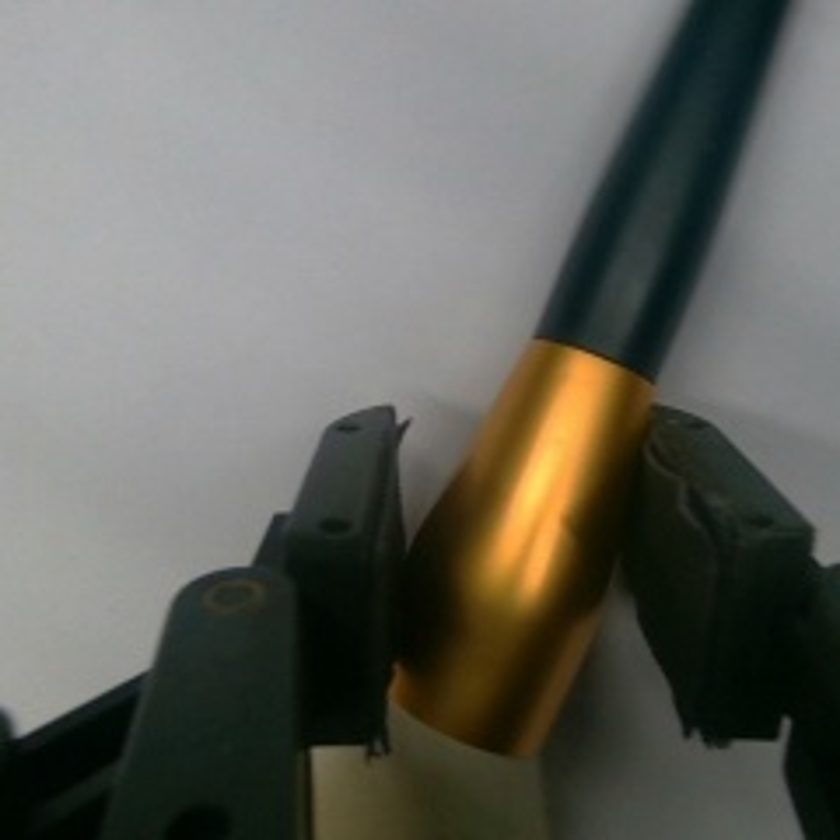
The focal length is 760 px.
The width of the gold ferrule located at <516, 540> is 20 millimetres.
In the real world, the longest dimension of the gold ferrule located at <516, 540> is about 42 millimetres.
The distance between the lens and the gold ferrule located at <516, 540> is 77 millimetres.
